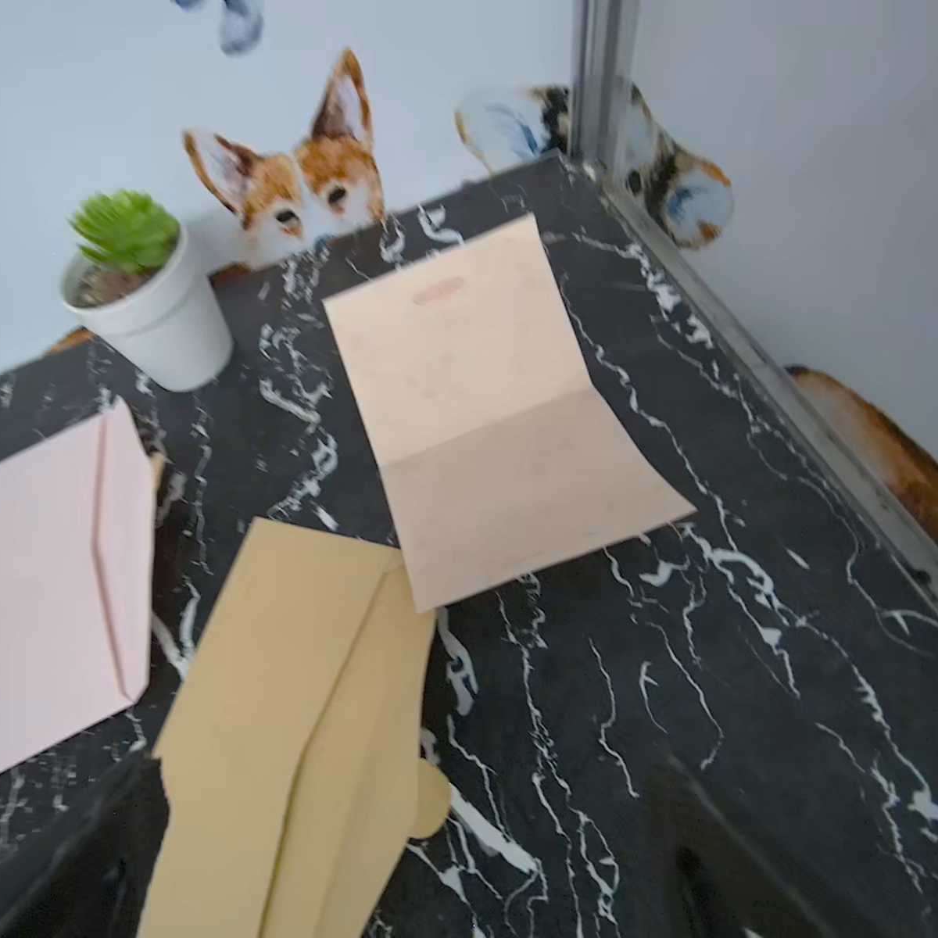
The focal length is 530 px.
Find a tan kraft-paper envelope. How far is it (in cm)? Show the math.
Pixel: (517, 474)
Edge pixels: (434, 257), (556, 562)
Apparent span = sqrt((556 - 434)^2 + (562 - 257)^2) = 328 px
Real span ≈ 19.0 cm
Depth = focal length * real span / apparent span = 530 * 19.0 / 328 = 30.7 cm
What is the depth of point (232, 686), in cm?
28.2
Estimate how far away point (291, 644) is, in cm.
28.6
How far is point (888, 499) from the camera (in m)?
0.263
